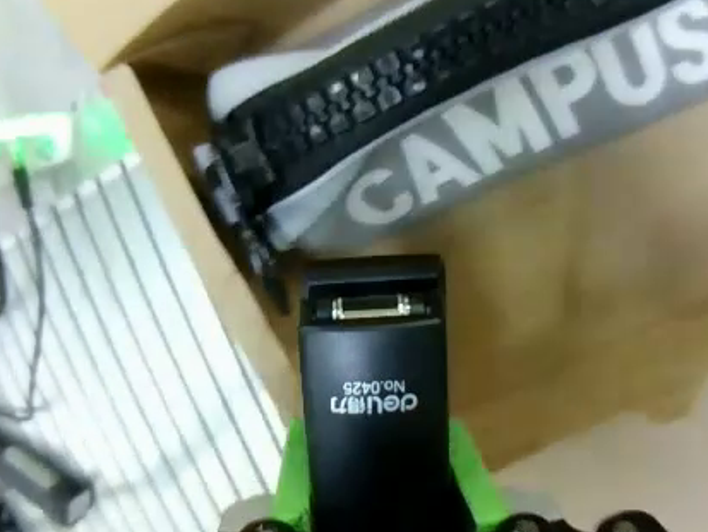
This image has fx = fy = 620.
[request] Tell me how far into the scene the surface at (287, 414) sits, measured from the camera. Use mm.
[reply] That's 209 mm.
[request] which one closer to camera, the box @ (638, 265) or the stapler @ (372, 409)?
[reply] The stapler is nearer the lens.
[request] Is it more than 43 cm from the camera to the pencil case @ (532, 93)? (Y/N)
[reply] N
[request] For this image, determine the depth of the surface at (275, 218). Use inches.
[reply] Close to 8.0 in.
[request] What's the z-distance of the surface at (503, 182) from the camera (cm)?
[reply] Approximately 24.2 cm.
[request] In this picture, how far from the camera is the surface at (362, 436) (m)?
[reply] Roughly 0.114 m.
